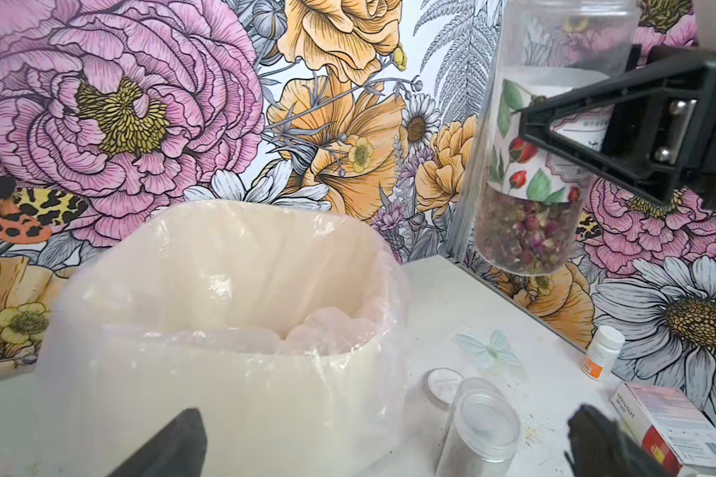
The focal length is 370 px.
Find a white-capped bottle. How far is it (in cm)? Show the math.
Pixel: (603, 353)
Endpoints: (591, 377), (613, 328)
Apparent size = sqrt((613 - 591)^2 + (377 - 328)^2) = 54 px
Physical size: about 9.1 cm
Distance from the camera = focal length * physical size / apparent size = 370 * 9.1 / 54 = 62.4 cm
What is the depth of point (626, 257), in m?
0.72
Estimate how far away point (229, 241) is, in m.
0.39
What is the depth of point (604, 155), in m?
0.19
